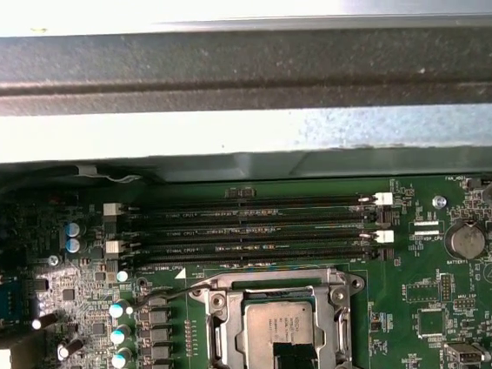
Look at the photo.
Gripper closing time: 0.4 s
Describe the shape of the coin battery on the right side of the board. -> It is round, like a flat disc.
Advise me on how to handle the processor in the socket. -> Hold it gently by its edges and lift it straight up once the retention frame is open, without touching the contacts.
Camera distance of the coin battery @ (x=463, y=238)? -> 0.20 m
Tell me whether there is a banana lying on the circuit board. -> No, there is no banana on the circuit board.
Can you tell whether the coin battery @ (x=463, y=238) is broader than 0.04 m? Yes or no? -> No
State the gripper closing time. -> 0.4 s
